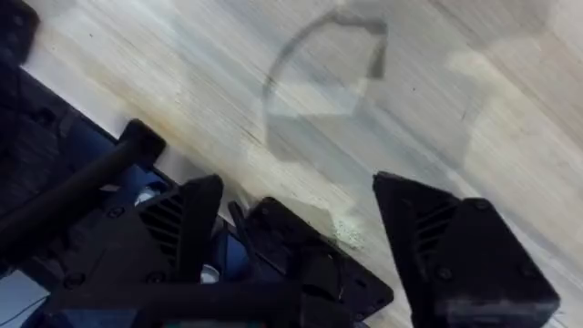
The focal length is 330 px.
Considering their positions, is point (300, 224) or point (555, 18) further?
point (300, 224)

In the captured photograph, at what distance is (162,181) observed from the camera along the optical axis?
1.293 feet

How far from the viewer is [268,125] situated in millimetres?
343

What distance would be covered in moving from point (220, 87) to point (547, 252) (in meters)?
0.376

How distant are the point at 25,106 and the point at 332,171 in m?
0.358

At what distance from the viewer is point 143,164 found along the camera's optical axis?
0.379m

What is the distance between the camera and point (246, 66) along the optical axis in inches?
12.64

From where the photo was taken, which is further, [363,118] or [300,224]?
[300,224]

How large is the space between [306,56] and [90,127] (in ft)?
0.859

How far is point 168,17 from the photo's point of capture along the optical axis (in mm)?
314

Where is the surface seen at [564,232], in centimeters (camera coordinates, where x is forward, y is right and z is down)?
(33.2, 26.9, 7.4)

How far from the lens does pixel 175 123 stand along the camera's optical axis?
0.362 meters

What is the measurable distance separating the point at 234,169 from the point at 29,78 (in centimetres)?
24.9

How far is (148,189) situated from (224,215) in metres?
0.095

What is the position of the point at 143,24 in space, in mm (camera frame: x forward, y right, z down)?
(321, -146, -130)

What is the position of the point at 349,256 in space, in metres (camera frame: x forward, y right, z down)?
(0.393, 0.064, 0.115)

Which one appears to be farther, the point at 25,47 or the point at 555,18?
the point at 25,47

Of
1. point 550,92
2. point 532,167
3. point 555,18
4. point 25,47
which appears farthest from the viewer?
point 25,47

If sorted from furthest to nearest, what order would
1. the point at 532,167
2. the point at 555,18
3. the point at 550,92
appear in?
the point at 532,167 → the point at 550,92 → the point at 555,18

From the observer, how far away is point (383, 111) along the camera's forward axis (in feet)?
1.032

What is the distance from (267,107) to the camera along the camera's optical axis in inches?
13.17

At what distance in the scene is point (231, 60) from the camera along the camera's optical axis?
1.053 ft

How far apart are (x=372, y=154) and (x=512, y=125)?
0.411 ft
